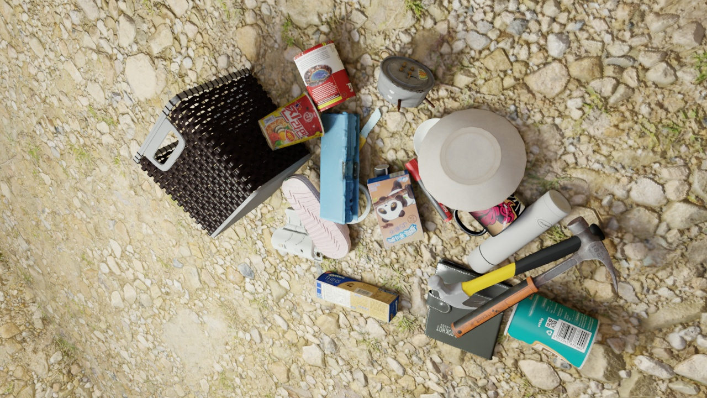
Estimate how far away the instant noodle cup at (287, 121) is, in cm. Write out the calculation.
Opposite edges: (265, 137), (318, 112)
Physical span ≈ 12.1 cm
Span in the image = √((318 - 265)² + (137 - 112)²) = 59 px
Focal length ≈ 510 px
Distance = focal length · physical span / span in the image = 510 · 12.1 / 59 = 104.6 cm
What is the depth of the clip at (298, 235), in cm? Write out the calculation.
Opposite edges: (287, 208), (321, 261)
Physical span ≈ 15.5 cm
Span in the image = √((321 - 287)² + (261 - 208)²) = 63 px
Distance = focal length · physical span / span in the image = 510 · 15.5 / 63 = 125.5 cm
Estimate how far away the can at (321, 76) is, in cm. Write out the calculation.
Opposite edges: (311, 47), (337, 104)
Physical span ≈ 12.6 cm
Span in the image = √((337 - 311)² + (104 - 47)²) = 63 px
Distance = focal length · physical span / span in the image = 510 · 12.6 / 63 = 102.0 cm
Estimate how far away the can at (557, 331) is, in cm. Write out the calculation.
Opposite edges: (512, 311), (591, 345)
Physical span ≈ 16.5 cm
Span in the image = √((591 - 512)² + (345 - 311)²) = 86 px
Distance = focal length · physical span / span in the image = 510 · 16.5 / 86 = 97.8 cm
